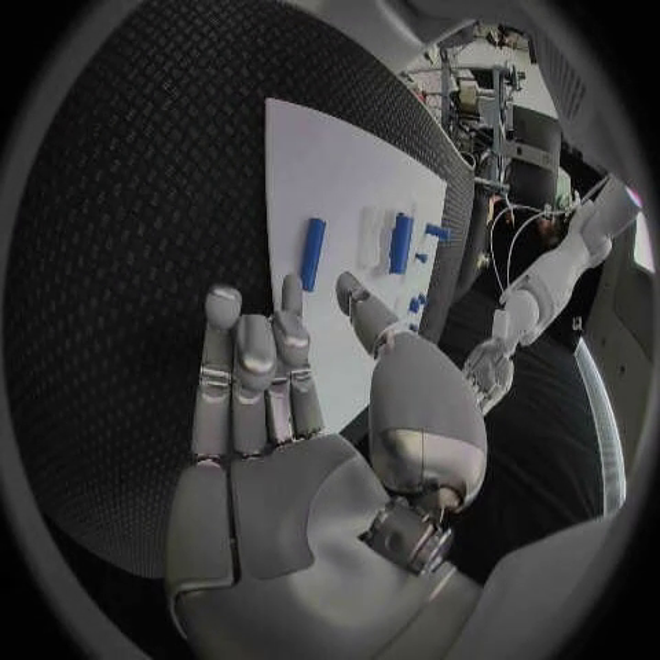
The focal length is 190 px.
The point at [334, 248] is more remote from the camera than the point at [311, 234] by 3.8 cm.
